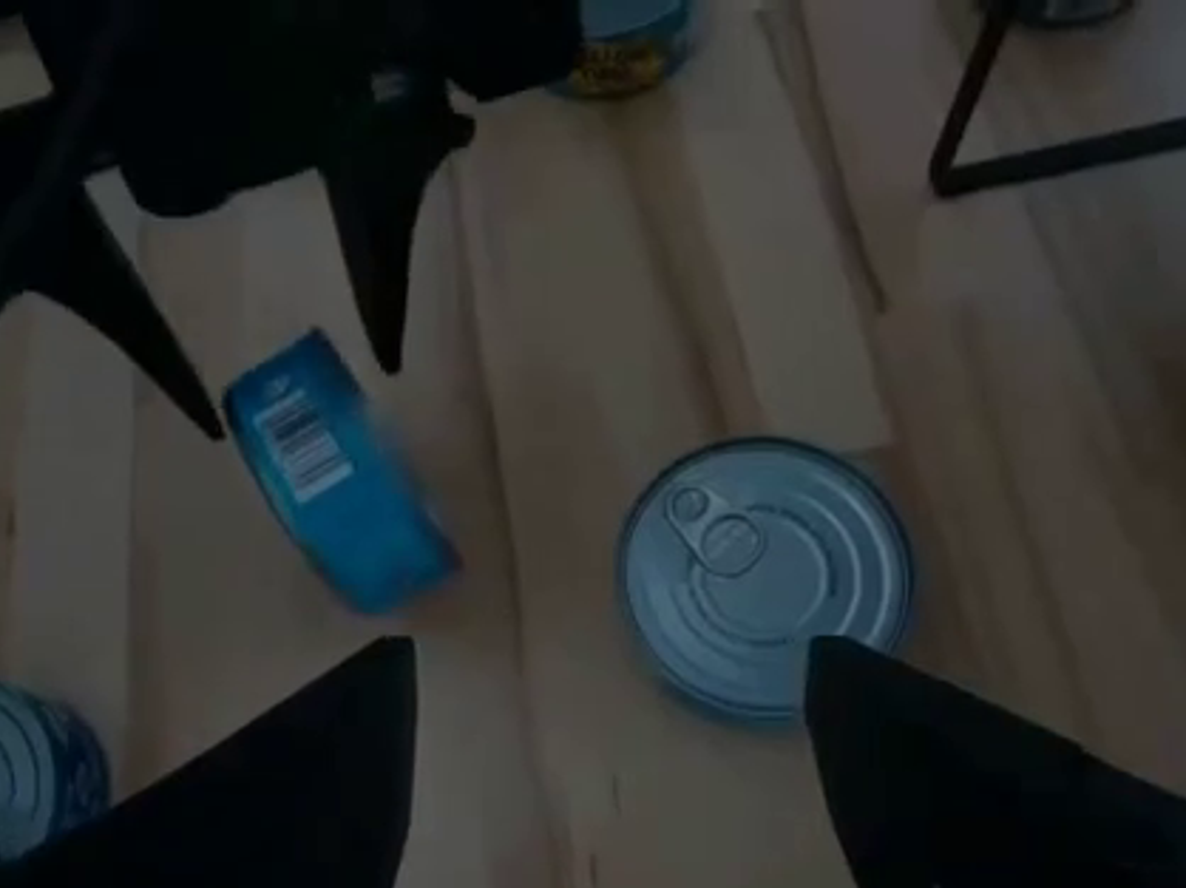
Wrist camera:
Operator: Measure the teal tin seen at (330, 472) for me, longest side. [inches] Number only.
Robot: 3.0
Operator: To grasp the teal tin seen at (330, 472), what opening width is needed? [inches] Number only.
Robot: 1.4
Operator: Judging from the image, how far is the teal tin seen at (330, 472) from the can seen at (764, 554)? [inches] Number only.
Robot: 5.0
